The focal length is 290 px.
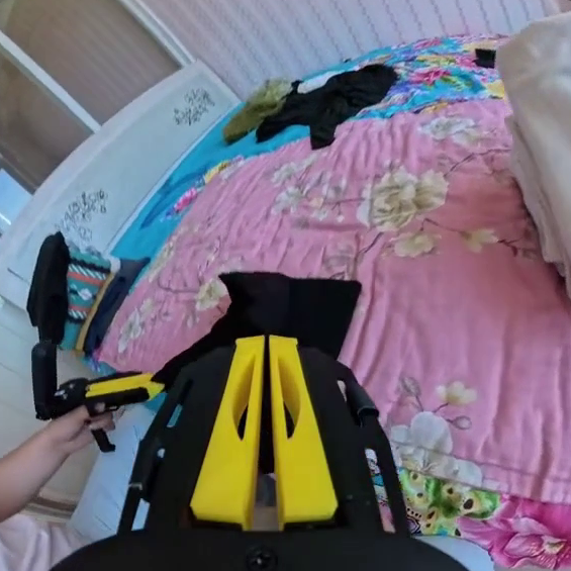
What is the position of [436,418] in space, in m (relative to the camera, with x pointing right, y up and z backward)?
(0.191, -0.155, -0.302)

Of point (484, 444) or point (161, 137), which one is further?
point (161, 137)

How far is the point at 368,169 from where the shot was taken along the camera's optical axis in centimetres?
69.9

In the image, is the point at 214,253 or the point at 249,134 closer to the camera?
the point at 214,253

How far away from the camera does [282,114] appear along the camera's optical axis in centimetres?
121.8

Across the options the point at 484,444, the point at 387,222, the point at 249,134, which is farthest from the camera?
the point at 249,134

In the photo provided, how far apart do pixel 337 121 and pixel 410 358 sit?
905mm

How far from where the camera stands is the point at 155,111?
1.625m

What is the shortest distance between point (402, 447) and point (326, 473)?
326mm

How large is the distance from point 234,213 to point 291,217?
24.5 cm

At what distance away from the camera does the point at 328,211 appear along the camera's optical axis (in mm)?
673

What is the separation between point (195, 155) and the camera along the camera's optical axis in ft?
5.612

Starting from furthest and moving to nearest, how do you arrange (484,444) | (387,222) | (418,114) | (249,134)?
1. (249,134)
2. (418,114)
3. (387,222)
4. (484,444)

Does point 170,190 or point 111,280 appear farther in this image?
point 170,190

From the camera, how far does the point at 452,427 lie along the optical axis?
0.287 meters

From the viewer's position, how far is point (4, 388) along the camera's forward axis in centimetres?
102.8

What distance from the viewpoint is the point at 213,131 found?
1.858 metres

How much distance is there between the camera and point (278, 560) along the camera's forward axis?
36 millimetres

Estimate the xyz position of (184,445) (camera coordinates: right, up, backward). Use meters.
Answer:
(-0.027, -0.041, -0.064)

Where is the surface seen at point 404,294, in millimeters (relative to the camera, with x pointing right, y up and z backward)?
(188, -10, -435)

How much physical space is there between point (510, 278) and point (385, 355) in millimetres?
226

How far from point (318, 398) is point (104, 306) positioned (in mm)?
1111

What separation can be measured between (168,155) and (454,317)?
1884mm
